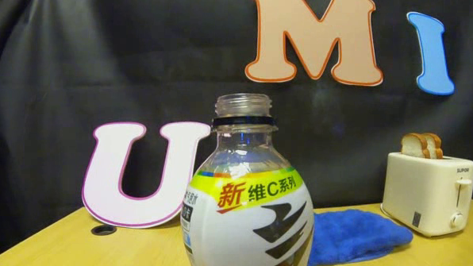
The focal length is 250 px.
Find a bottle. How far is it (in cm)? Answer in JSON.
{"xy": [248, 205], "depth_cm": 8.7}
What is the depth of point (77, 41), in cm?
48.0
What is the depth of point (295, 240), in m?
0.092
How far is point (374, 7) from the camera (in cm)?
54.4
